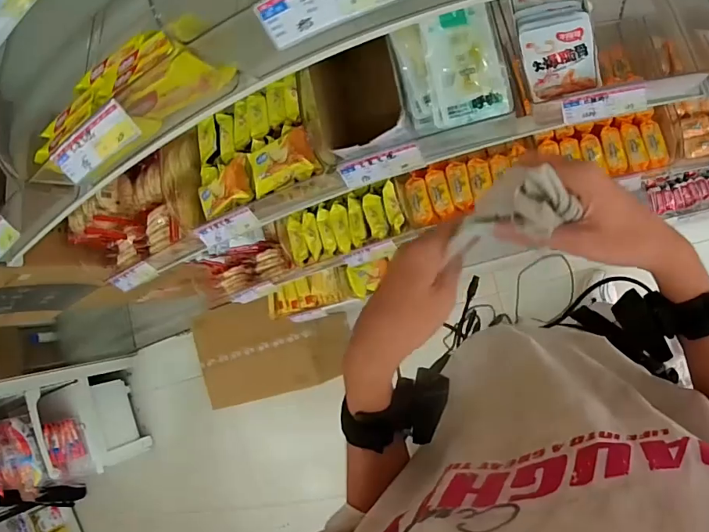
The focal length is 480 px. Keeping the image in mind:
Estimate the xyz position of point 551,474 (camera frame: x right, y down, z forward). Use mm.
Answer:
(118, 132, 263)

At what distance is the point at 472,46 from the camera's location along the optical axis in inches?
20.05

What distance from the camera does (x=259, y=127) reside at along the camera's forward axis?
691 millimetres

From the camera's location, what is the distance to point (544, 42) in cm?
47.5

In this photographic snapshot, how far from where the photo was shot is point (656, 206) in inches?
37.14

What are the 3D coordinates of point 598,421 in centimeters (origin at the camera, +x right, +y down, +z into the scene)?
(17.0, 11.1, 29.6)

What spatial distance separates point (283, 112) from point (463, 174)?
13.32 inches

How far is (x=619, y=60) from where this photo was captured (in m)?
0.761

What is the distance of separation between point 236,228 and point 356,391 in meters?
0.364

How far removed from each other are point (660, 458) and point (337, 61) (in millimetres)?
668

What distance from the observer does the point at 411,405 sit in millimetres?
390

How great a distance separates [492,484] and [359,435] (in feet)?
0.427

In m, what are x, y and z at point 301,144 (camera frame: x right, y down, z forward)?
(-0.078, -0.161, 0.633)

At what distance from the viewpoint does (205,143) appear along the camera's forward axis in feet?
2.396

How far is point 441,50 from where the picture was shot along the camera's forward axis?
51.7 centimetres

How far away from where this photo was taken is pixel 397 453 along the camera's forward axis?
1.300ft
